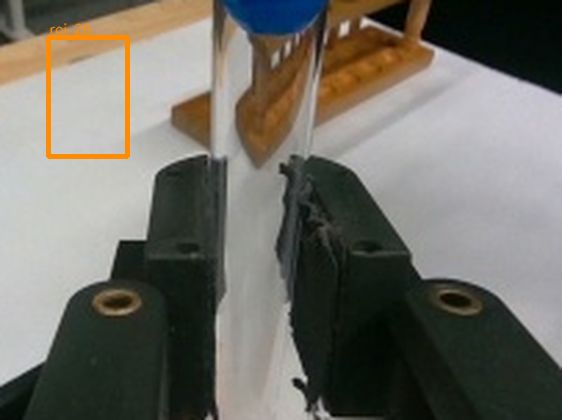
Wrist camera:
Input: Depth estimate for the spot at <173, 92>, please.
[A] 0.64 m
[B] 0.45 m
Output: B
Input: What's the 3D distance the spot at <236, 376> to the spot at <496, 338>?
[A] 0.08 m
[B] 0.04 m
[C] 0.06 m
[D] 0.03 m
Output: B
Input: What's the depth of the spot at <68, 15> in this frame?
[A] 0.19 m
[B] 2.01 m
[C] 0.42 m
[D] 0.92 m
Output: B
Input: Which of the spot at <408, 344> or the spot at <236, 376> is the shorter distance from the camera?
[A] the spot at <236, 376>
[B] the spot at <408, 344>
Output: B
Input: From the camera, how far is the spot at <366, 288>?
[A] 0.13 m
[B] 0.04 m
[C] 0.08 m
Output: C
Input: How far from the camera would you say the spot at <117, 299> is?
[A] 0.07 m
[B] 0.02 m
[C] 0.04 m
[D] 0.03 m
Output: A
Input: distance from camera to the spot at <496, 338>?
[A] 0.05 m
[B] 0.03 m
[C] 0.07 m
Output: C
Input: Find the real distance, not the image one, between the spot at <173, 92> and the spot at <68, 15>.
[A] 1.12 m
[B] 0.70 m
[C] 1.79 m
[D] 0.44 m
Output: C
